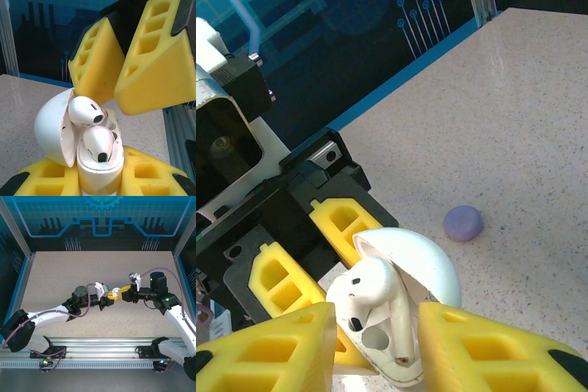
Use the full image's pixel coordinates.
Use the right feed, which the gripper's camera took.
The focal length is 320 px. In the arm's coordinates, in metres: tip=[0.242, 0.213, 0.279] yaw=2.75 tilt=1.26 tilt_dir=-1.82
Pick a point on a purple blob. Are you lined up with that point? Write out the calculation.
Purple blob: pixel (464, 222)
Where the gripper would land if lowered straight down: (386, 326)
Error right in the image: about 0.008 m
Error up in the image: about 0.222 m
Image right, in the arm's axes = (cos(yaw), sin(yaw)) = (cos(2.75), sin(2.75)) = (-0.924, 0.382)
Image up, in the arm's axes = (-sin(yaw), cos(yaw)) = (-0.382, -0.924)
Move = error right * image right + error up * image up = 0.008 * (-0.924, 0.382) + 0.222 * (-0.382, -0.924) = (-0.092, -0.202) m
Target = tip + move = (0.242, 0.213) + (-0.092, -0.202) = (0.150, 0.011) m
Distance to move = sqrt((-0.092)^2 + (-0.202)^2) = 0.222 m
Lined up (within 0.02 m)? 0.222 >= 0.02, so no
